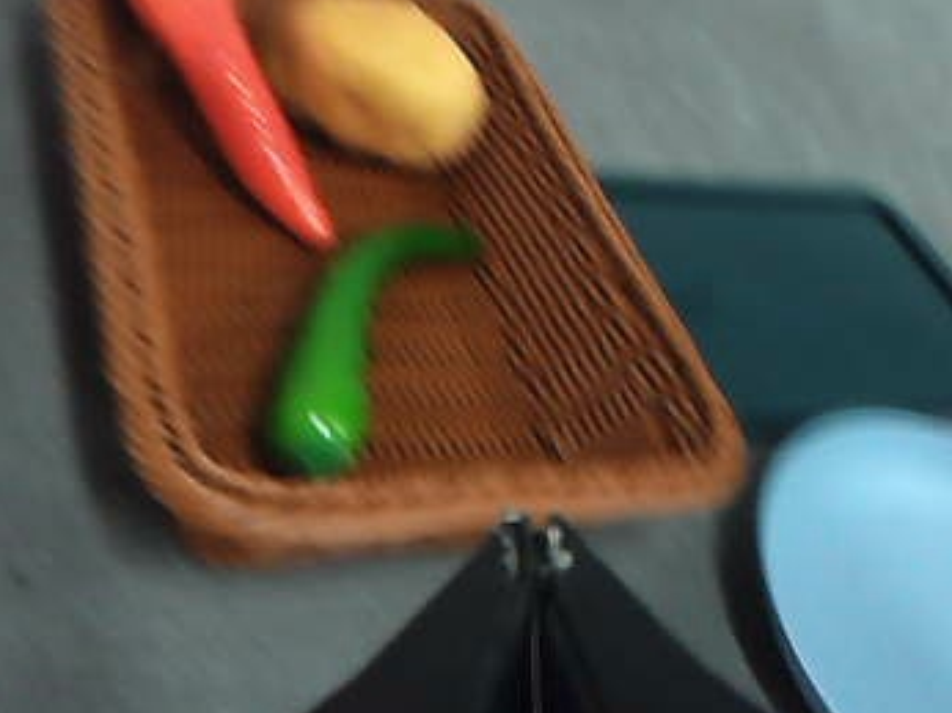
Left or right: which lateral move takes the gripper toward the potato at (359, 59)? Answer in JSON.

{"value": "left"}

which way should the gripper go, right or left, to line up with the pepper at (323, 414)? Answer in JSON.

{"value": "left"}

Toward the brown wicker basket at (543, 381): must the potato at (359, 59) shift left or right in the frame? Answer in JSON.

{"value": "right"}

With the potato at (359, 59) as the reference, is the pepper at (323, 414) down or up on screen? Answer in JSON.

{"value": "down"}

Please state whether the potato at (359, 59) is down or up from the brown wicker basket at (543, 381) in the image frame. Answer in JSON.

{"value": "up"}

